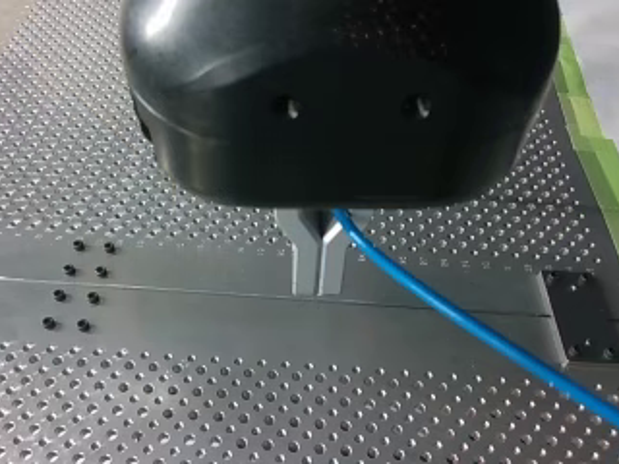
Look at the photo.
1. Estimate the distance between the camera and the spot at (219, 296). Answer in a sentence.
The spot at (219, 296) has a depth from the camera of 53.4 centimeters.
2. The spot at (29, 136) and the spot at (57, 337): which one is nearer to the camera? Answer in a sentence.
Comparing how far the spot at (29, 136) and the spot at (57, 337) are from the camera, the nearer is the spot at (57, 337).
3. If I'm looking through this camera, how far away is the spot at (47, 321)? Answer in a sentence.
From the viewpoint of this photo, the spot at (47, 321) is 50.2 centimeters away.
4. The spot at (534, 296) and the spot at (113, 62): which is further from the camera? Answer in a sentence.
For the spot at (534, 296) versus the spot at (113, 62), the deeper object is the spot at (113, 62).
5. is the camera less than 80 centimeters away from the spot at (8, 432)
yes
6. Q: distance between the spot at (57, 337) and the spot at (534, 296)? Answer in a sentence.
The distance from the spot at (57, 337) to the spot at (534, 296) is 43.3 centimeters.
